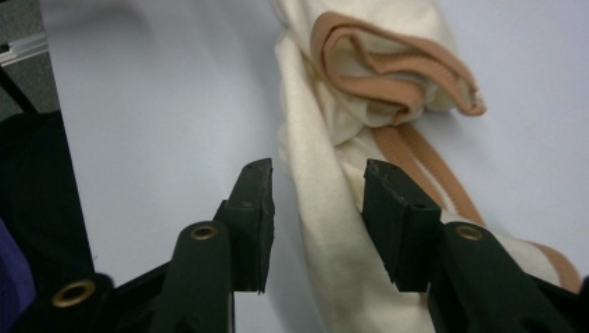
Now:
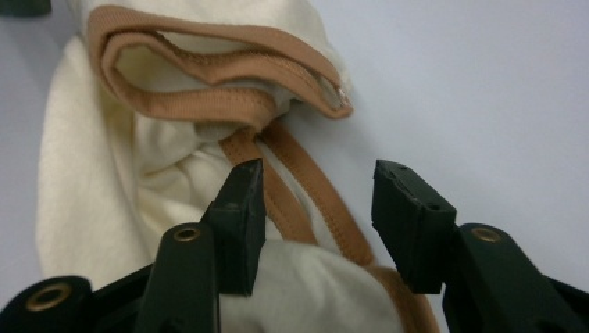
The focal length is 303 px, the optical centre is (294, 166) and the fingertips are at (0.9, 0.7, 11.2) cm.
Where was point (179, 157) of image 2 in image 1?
[345, 139]
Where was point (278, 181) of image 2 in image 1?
[419, 172]
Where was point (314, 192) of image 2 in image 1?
[445, 184]
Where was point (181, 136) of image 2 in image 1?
[349, 120]
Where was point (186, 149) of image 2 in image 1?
[351, 132]
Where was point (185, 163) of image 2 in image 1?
[343, 146]
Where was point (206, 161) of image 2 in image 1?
[359, 147]
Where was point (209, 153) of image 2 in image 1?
[363, 140]
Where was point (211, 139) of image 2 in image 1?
[373, 124]
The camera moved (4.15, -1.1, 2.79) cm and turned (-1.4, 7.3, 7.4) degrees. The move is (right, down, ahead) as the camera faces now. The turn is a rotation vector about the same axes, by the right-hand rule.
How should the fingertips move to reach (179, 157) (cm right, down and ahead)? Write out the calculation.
In image 1: (345, 139)
Lens distortion: small
Without the rotation = (345, 139) rotated by (1.4, -7.3, -7.4) degrees = (302, 128)
Disparity in x = 302 - 179 = 123 px
Pixels from centre = 302 - 294 = 8 px
Depth = (focal length · move right - pixels from centre · move ahead) / disparity = (303 · 4.15 - 8 · 2.79) / 123 = (1257.45 - 22.32) / 123 = 1235.13 / 123 = 10.0 cm
Right of the camera = (x - centre x) · depth / focal length = (179 - 294) · 10.0 / 303 = -3.8 cm
Down from the camera = (y - centre y) · depth / focal length = (157 - 166) · 10.0 / 303 = -0.3 cm
From the fingertips = (right, down, depth) - fingertips = (-3.8, -0.3, 10.0) - (0.9, 0.7, 11.2) = (-4.7, -1.0, -1.2) cm
Between the fingers? maybe
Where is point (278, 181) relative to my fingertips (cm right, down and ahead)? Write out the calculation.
In image 1: (419, 172)
Lens distortion: small
Without the rotation = (419, 172) rotated by (1.4, -7.3, -7.4) degrees = (375, 151)
Disparity in x = 375 - 278 = 97 px
Pixels from centre = 375 - 294 = 81 px
Depth = (focal length · move right - pixels from centre · move ahead) / disparity = (303 · 4.15 - 81 · 2.79) / 97 = (1257.45 - 225.99) / 97 = 1031.46 / 97 = 10.6 cm
Right of the camera = (x - centre x) · depth / focal length = (278 - 294) · 10.6 / 303 = -0.6 cm
Down from the camera = (y - centre y) · depth / focal length = (181 - 166) · 10.6 / 303 = 0.5 cm
From the fingertips = (right, down, depth) - fingertips = (-0.6, 0.5, 10.6) - (0.9, 0.7, 11.2) = (-1.5, -0.2, -0.6) cm
Between the fingers? yes
